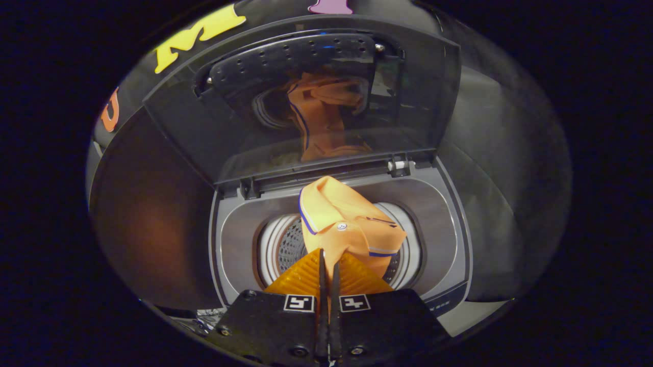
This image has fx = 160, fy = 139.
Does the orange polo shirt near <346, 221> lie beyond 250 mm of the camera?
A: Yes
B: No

B

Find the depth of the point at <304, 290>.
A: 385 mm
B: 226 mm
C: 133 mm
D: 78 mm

D

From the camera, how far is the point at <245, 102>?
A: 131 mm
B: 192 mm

A

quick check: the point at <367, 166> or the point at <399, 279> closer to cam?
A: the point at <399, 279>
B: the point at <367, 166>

A

